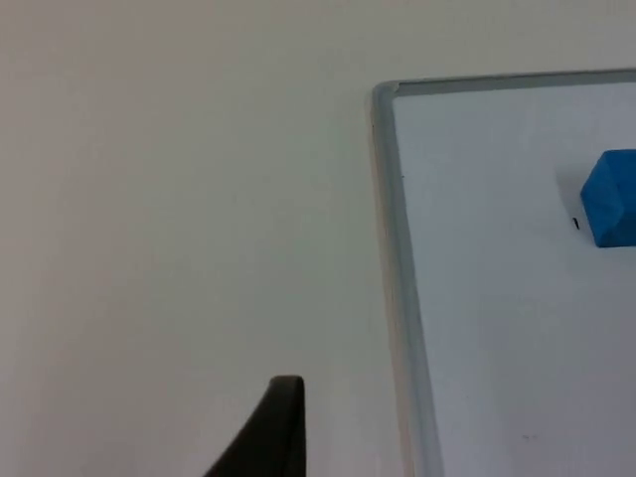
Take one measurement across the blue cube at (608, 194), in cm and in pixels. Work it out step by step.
True span ≈ 6.8 cm
Endpoints: (608, 150), (608, 246)
Span in the image = 246 − 150 = 96 px
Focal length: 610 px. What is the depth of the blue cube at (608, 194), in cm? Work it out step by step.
Depth = focal length × true span / span in the image = 610 × 6.8 / 96 = 43.2 cm
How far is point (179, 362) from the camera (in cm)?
39.5
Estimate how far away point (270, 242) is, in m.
0.44
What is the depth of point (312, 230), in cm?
44.7
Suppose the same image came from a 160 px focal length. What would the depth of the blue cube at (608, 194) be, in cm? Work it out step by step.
Depth = focal length × true span / span in the image = 160 × 6.8 / 96 = 11.3 cm
